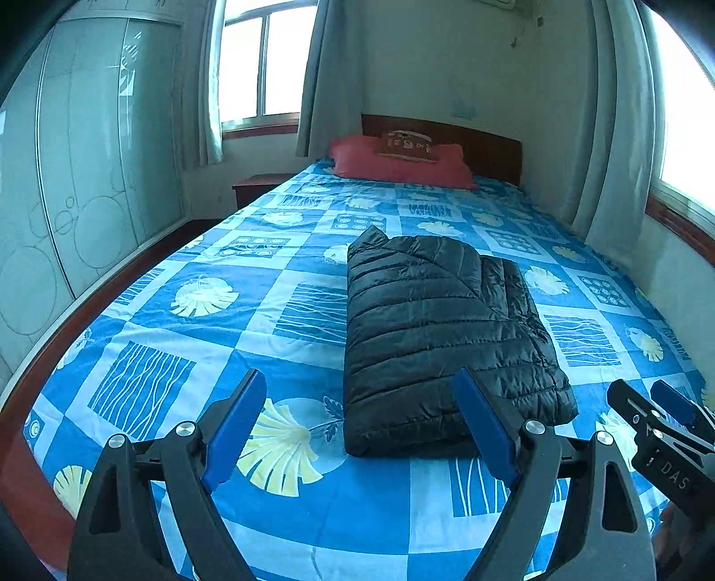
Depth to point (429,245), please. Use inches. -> 16.6
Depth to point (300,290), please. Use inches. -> 19.0
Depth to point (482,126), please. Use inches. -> 57.7
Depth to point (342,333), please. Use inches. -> 15.9
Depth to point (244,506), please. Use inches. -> 7.5
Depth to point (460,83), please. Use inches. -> 52.2
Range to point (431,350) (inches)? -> 10.2
